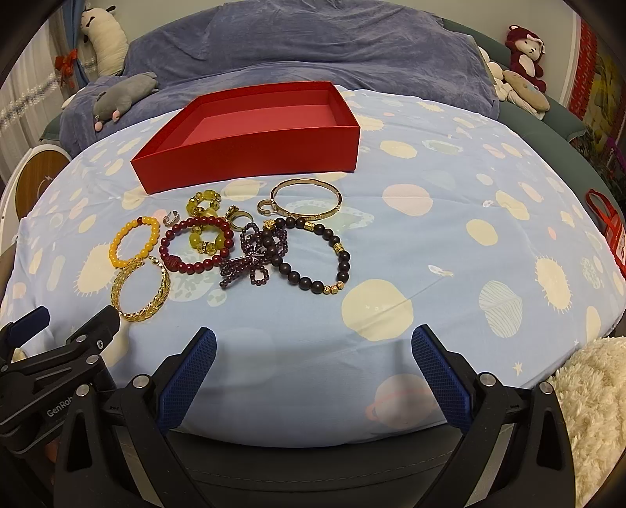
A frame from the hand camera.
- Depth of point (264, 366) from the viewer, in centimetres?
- The distance from the camera to point (264, 366) is 12.6 centimetres.
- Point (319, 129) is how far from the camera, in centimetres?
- The depth of point (319, 129) is 19.1 centimetres.
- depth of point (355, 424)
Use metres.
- The depth of point (355, 424) is 0.106 metres.
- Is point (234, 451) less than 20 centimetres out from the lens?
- yes
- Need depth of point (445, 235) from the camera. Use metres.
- From the lens, point (445, 235) is about 0.181 metres away.
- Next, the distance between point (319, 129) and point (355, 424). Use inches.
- The segment joining point (319, 129) and point (355, 424) has a length of 8.7 inches.
